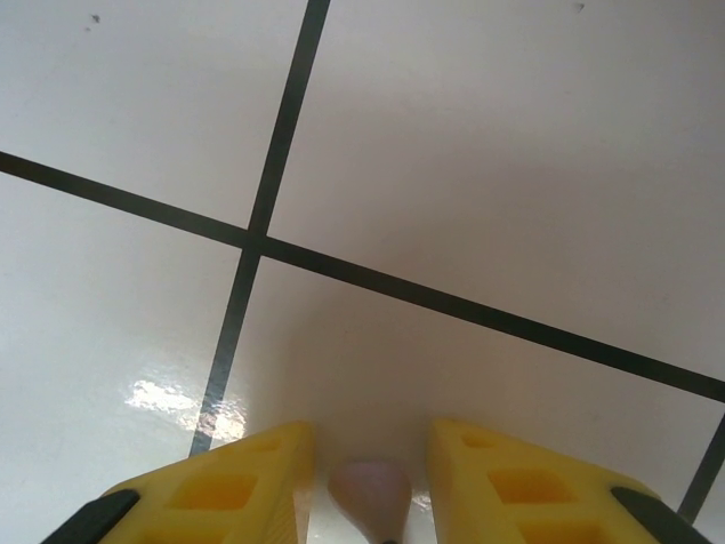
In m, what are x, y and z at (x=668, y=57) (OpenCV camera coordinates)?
(0.053, -0.037, 0.078)

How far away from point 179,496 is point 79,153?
6.8cm

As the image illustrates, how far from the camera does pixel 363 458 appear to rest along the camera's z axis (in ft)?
0.307

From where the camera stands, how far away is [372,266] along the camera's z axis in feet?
0.287

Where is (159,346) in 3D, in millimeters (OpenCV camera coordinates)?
(-42, 16, 93)

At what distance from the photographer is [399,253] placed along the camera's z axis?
0.087m

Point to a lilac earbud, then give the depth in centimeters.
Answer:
(371, 492), 8.8 centimeters

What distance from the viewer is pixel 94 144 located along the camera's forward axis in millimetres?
88

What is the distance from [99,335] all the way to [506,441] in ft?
0.274

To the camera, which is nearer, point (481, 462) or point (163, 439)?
point (481, 462)

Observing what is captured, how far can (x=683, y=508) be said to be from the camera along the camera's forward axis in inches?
3.53

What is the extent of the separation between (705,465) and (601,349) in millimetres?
32

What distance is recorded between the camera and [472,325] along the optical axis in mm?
88

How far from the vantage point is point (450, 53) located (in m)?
0.081

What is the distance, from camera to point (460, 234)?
0.280ft

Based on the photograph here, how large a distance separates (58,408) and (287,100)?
0.082 meters
